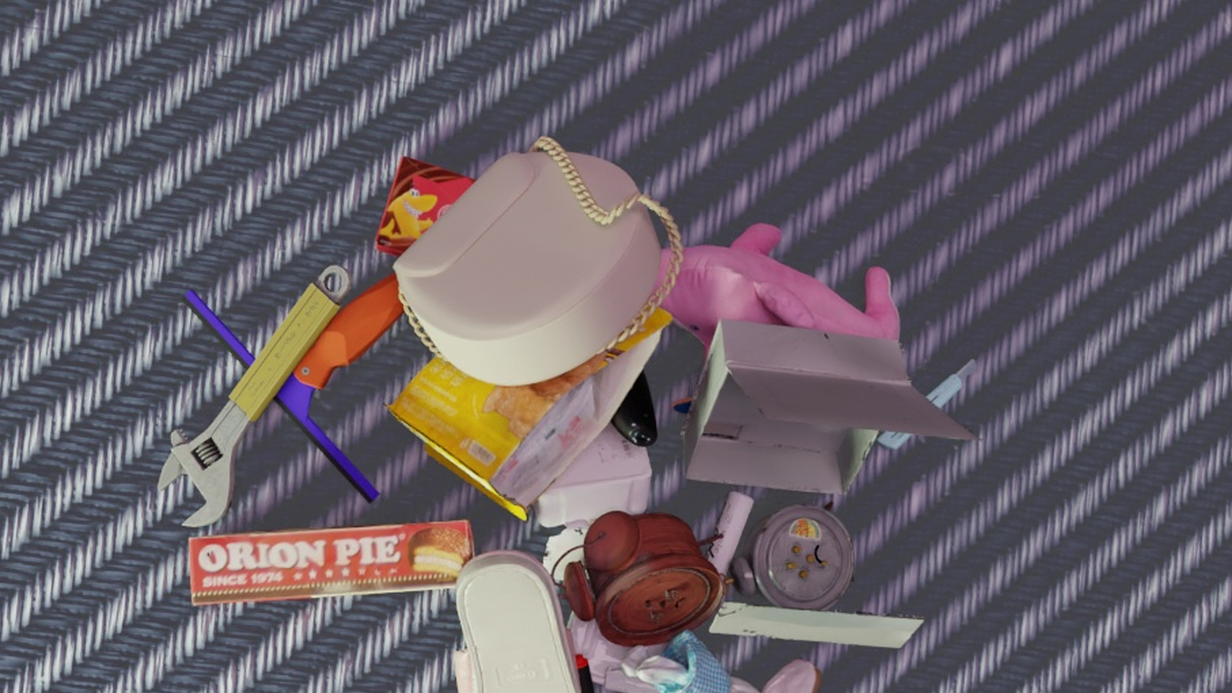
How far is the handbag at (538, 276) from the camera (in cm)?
105.7
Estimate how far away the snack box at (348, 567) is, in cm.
109.6
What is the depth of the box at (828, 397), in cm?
102.5
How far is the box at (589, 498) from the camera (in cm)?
115.5
